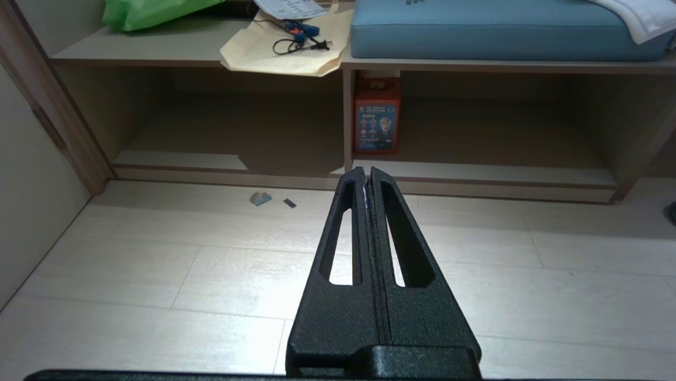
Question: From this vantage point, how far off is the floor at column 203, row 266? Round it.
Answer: Approximately 0.93 meters.

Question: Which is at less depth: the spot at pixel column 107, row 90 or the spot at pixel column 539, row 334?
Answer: The spot at pixel column 539, row 334.

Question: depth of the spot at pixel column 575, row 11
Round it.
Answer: Approximately 0.80 meters.

